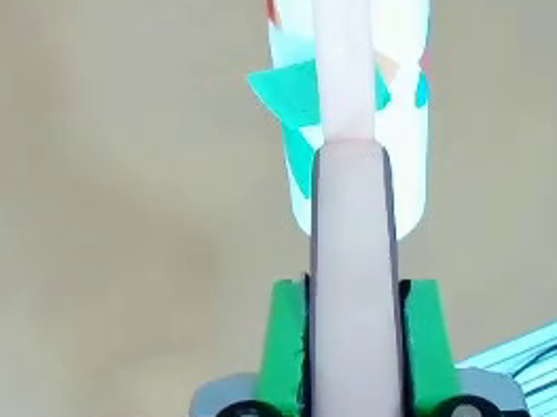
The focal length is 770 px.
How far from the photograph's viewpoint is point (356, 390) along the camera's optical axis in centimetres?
11.7

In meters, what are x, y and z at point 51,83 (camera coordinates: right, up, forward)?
(-0.105, 0.056, 0.341)

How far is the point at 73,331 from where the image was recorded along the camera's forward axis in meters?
0.45

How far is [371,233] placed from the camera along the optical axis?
136 mm

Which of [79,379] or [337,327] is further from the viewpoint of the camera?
[79,379]

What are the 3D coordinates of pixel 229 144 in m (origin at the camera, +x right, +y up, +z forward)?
(-0.025, 0.032, 0.387)

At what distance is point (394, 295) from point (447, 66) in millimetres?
281

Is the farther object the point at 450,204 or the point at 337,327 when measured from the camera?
the point at 450,204

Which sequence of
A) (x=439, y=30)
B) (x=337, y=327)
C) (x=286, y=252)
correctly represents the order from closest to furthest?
(x=337, y=327)
(x=439, y=30)
(x=286, y=252)

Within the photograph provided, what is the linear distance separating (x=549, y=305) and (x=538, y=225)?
93 mm

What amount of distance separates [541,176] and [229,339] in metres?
0.22

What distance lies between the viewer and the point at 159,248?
422 mm

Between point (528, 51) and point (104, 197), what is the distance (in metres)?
0.24

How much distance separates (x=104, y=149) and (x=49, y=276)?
9.1 cm

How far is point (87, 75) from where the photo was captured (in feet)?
1.13

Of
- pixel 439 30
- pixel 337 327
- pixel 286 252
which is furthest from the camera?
pixel 286 252

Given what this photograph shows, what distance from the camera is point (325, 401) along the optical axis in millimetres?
117

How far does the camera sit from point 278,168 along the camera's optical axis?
15.87 inches

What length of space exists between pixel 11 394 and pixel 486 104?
346 millimetres

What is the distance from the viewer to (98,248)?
1.349 feet

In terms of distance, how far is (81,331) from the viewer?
0.45 meters

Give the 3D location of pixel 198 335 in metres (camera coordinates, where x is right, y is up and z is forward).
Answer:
(-0.051, -0.080, 0.474)
